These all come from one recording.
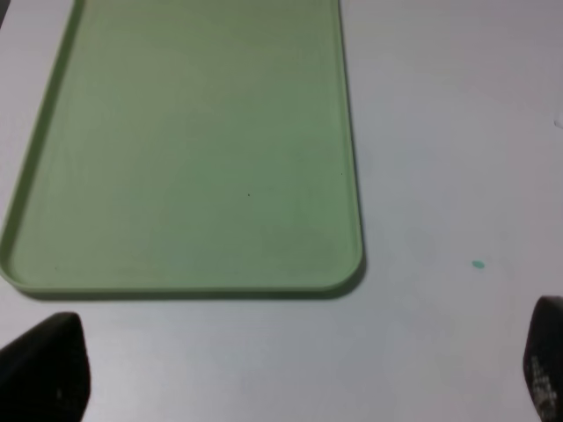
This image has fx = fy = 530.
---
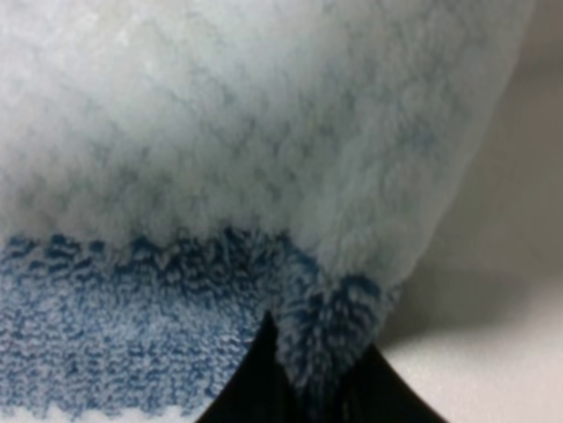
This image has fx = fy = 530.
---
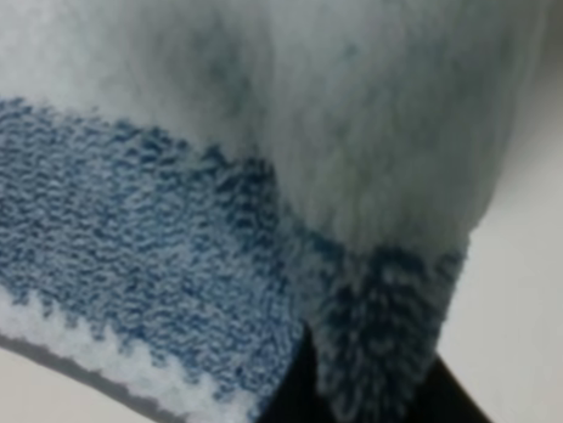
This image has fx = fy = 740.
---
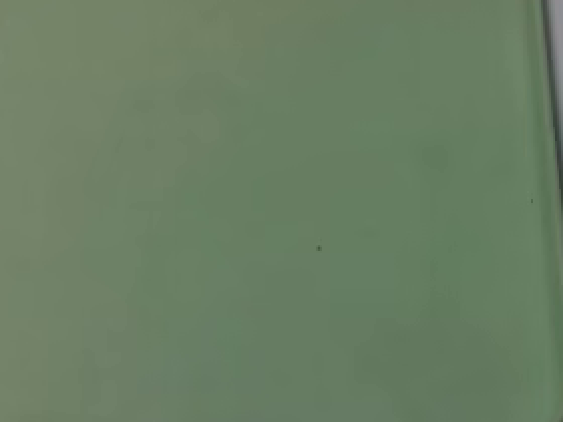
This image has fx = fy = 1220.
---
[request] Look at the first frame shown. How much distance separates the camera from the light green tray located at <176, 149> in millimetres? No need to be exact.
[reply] The light green tray located at <176, 149> appears at a camera distance of 430 millimeters.
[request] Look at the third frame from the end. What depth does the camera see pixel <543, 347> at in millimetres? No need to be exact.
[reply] Relative to the camera, pixel <543, 347> sits at a depth of 106 millimeters.
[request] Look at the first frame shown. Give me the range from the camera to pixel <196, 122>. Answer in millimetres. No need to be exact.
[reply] The range from the camera to pixel <196, 122> is 447 millimeters.
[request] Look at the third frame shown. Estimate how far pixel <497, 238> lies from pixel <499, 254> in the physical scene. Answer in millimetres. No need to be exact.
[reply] The distance of pixel <499, 254> from pixel <497, 238> is about 4 millimeters.
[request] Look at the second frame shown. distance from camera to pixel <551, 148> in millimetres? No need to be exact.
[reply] Pixel <551, 148> lies at roughly 91 millimeters from the camera.
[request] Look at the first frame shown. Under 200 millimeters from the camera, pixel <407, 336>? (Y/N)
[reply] N
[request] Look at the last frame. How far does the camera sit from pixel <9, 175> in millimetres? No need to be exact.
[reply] Pixel <9, 175> sits 431 millimeters from the camera.
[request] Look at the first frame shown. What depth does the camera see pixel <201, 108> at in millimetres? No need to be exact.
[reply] Pixel <201, 108> appears at a camera distance of 456 millimeters.
